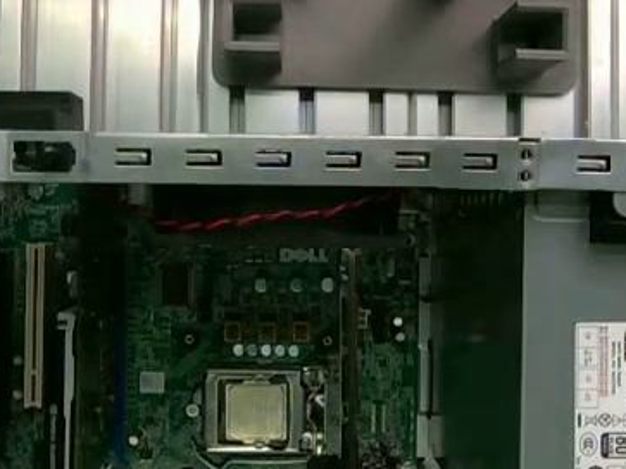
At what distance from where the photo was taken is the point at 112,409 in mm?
350

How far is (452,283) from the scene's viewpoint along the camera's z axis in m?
0.34

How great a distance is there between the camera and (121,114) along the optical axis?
0.38 m

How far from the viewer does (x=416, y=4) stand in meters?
0.38

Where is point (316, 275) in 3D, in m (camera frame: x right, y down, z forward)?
(0.002, 0.022, 0.373)

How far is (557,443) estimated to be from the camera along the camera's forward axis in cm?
23.6

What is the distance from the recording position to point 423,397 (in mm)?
381

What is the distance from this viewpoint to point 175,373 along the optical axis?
0.37m

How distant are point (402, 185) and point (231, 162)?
5.5cm

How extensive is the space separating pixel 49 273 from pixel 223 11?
0.16 m

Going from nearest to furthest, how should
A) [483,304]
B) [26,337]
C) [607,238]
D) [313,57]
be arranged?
[607,238], [483,304], [26,337], [313,57]

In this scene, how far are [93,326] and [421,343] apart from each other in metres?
0.17

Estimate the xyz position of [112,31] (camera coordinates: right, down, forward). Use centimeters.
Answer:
(-11.2, -11.4, 37.9)

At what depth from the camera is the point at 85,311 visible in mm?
303

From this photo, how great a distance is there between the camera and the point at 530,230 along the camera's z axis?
0.23 metres

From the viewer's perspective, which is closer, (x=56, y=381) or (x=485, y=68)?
(x=56, y=381)

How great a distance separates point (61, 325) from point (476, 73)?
10.08 inches

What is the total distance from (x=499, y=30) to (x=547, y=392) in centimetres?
21.7

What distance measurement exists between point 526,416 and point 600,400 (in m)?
0.03

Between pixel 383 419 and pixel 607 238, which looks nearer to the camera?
pixel 607 238

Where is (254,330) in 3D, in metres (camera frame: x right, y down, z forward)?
(-0.032, 0.052, 0.371)

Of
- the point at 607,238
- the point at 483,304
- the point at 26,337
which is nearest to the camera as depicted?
the point at 607,238
